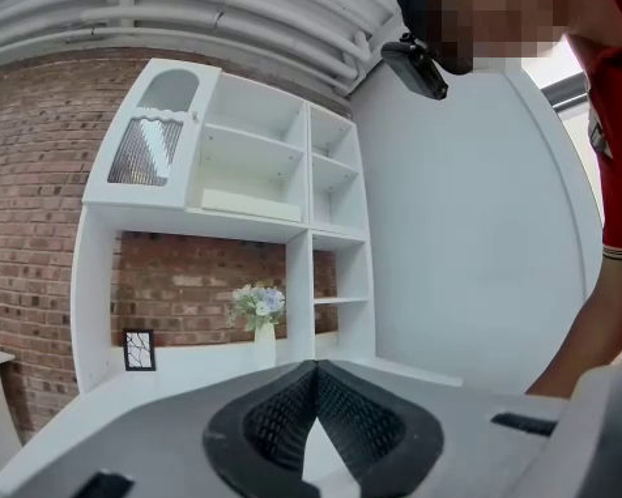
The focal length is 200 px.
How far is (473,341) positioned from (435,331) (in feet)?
0.62

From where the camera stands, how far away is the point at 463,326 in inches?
27.92

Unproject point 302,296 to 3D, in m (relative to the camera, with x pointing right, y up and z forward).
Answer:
(-0.031, -0.172, 0.706)

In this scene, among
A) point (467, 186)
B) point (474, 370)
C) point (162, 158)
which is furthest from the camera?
point (467, 186)

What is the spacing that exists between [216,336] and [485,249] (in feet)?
3.95

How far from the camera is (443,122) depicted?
2.816 ft

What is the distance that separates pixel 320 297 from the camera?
1.02m

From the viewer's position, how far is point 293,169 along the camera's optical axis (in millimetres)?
841

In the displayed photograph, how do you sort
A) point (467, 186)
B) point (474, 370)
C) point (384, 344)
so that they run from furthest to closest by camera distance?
point (384, 344) > point (467, 186) > point (474, 370)

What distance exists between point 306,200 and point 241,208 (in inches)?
9.73

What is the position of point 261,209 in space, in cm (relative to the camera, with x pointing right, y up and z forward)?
(-15.7, 12.7, 62.4)

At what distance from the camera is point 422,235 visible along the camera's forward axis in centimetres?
95.5

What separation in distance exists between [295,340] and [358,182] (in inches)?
30.21

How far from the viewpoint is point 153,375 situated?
1.683 ft

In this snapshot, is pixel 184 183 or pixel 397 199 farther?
pixel 397 199

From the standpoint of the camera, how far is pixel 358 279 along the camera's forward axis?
845mm

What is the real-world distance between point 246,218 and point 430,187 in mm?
919

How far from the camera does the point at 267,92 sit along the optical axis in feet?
2.55

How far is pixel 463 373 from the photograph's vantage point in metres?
0.65

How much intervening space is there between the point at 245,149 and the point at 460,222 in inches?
38.86

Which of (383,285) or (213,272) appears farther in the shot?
(383,285)

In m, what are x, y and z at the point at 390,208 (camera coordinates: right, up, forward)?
(0.482, 0.253, 1.157)

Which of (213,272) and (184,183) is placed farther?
(213,272)
